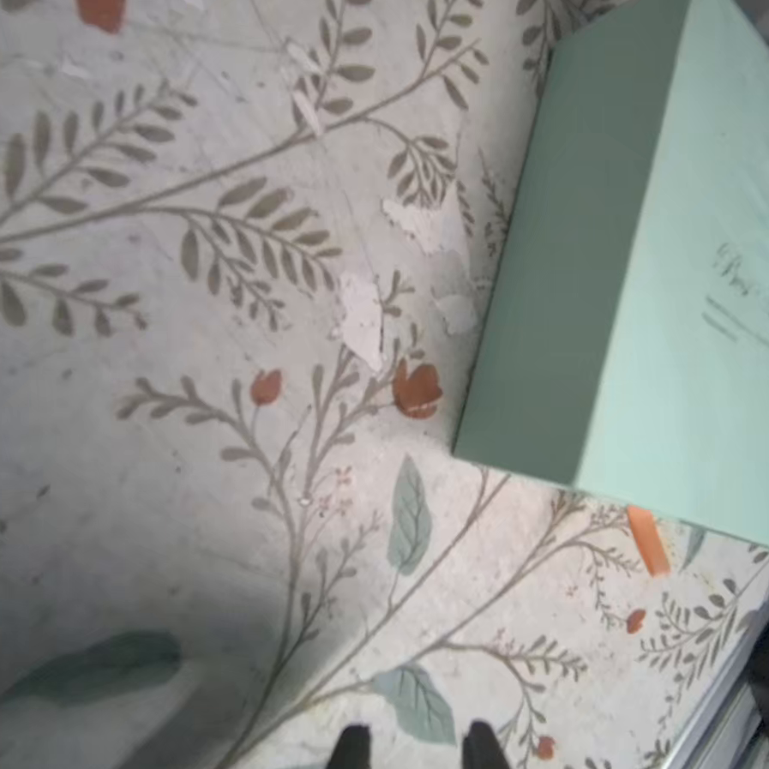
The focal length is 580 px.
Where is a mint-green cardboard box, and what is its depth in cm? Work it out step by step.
Pixel: (667, 336)
Edge pixels: (628, 503), (748, 22)
Apparent span = sqrt((748 - 628)^2 + (503 - 22)^2) = 496 px
Real span: about 8.6 cm
Distance from the camera = focal length * real span / apparent span = 580 * 8.6 / 496 = 10.1 cm
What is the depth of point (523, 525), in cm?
14.2
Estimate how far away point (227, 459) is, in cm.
10.1
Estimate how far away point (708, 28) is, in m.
0.10
